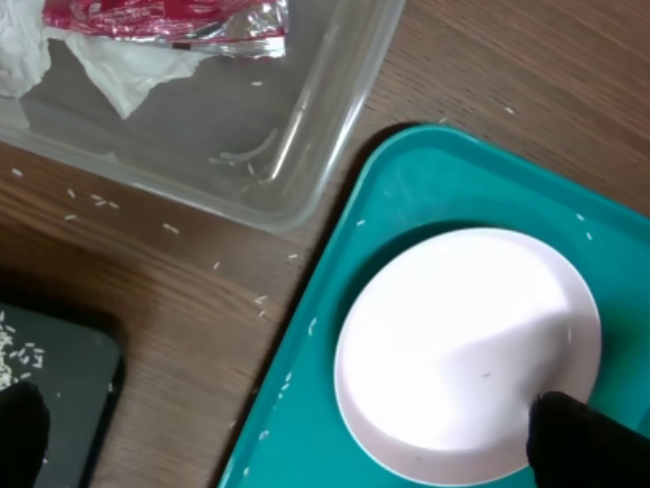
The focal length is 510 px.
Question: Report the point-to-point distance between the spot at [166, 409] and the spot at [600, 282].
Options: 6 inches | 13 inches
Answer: 13 inches

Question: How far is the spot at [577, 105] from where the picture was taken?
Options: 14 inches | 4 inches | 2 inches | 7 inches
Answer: 14 inches

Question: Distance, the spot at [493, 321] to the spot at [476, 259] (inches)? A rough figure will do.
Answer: 2 inches.

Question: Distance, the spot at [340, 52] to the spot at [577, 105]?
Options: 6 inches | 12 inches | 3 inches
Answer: 6 inches

